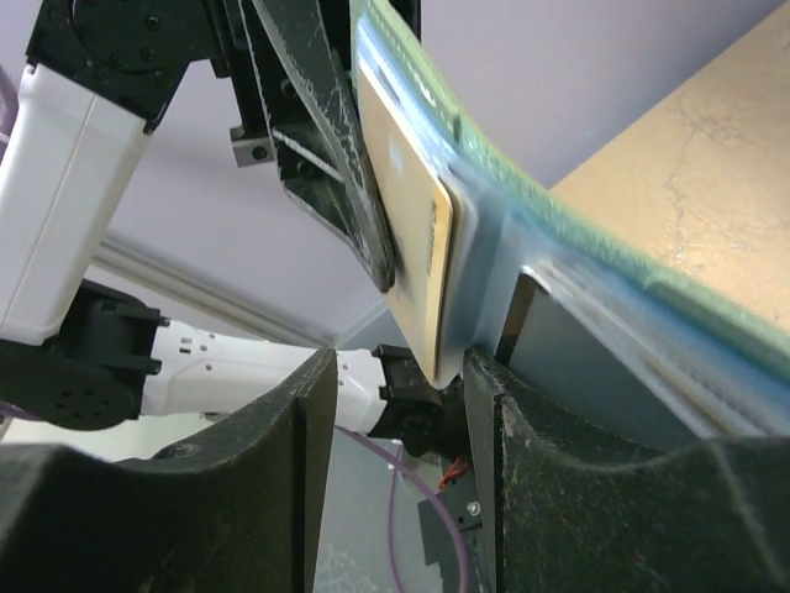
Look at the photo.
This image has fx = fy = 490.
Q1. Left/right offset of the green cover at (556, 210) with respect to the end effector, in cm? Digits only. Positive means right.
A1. 2.8

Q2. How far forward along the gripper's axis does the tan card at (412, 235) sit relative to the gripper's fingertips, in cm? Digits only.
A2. 0.9

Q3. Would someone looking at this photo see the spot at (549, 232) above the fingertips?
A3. yes

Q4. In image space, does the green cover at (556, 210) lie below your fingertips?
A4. no

